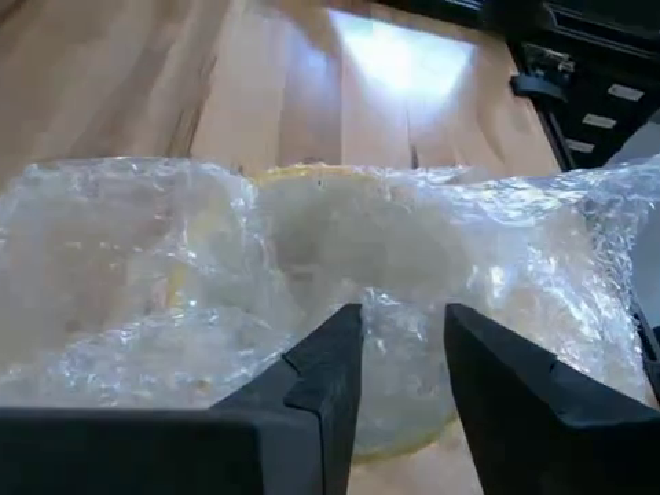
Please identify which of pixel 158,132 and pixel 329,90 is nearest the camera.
Pixel 158,132.
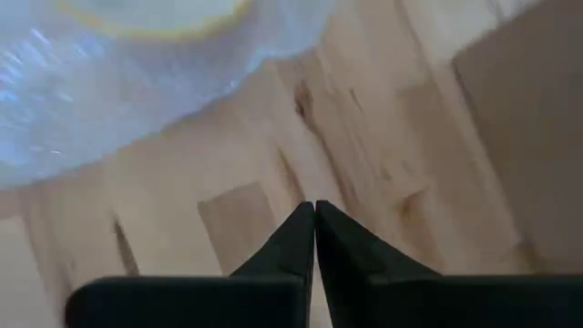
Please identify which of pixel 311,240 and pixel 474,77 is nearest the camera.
Pixel 311,240.
